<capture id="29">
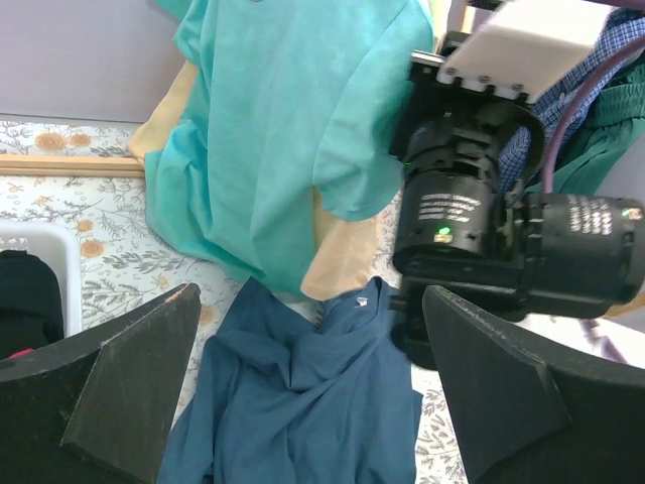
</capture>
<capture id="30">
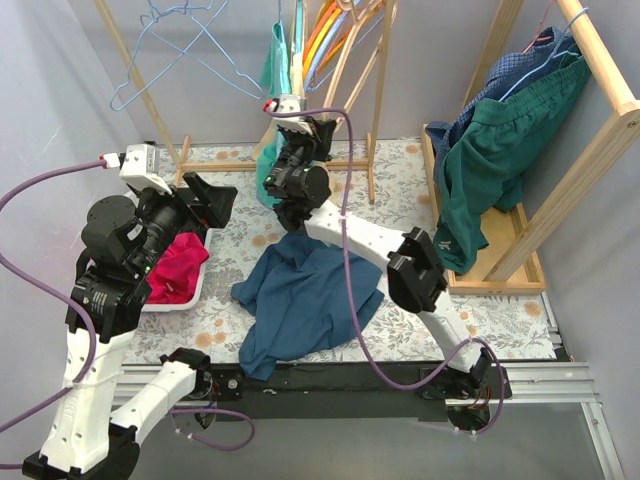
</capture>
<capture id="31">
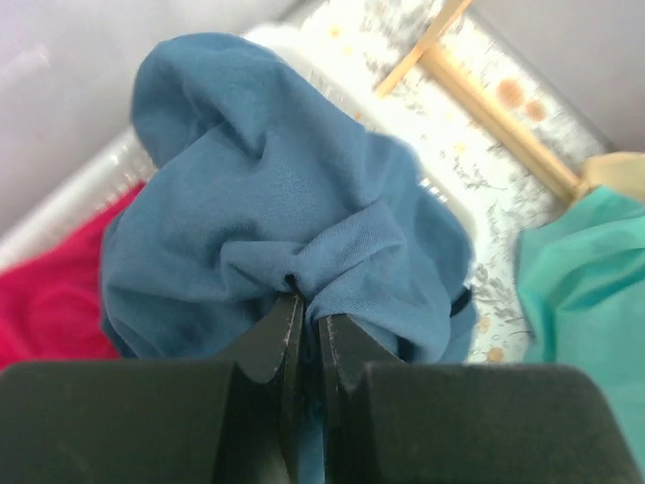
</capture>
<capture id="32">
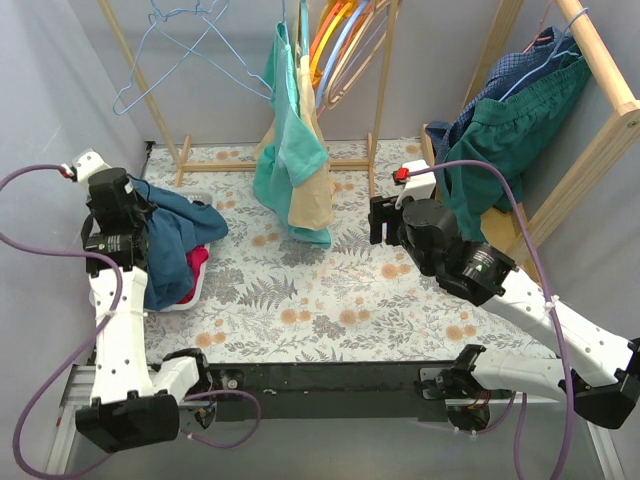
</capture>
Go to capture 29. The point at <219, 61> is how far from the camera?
19.0 inches

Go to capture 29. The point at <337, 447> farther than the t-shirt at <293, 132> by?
3.2 inches

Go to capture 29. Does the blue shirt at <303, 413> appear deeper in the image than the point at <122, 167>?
No

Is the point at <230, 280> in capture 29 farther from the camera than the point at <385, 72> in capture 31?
Yes

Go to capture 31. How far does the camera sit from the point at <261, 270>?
4.8 inches

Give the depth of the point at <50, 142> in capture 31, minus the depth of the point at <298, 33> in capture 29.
-2.6 inches

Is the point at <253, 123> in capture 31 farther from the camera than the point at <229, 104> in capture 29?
No

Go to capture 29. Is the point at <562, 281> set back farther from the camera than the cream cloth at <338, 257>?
No

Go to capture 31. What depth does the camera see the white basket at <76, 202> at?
10.9 inches

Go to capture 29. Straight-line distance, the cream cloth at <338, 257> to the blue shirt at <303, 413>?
8.0 inches

